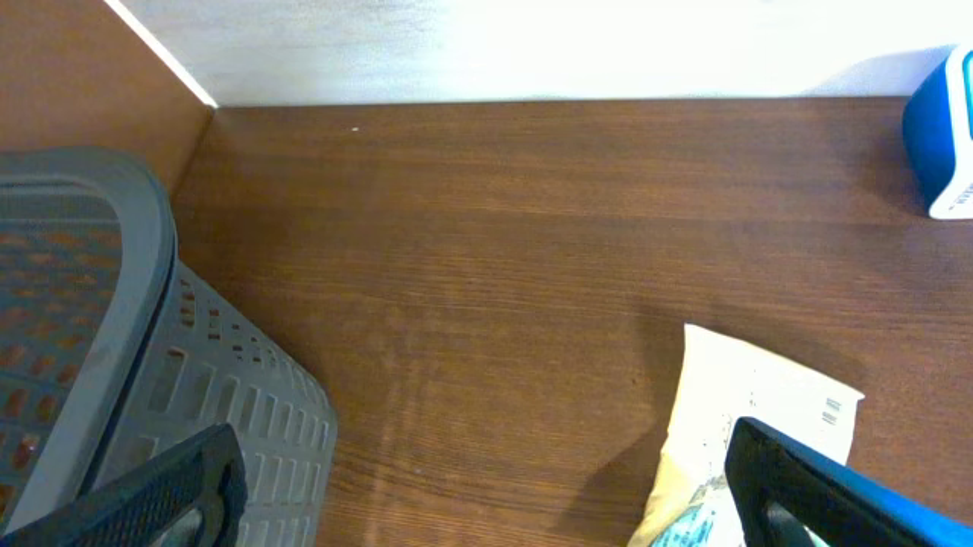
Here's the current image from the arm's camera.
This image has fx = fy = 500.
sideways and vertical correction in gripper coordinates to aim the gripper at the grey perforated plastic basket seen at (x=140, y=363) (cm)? 12.5 cm left, then 3.5 cm down
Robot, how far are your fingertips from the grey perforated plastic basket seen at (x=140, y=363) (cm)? 15.0 cm
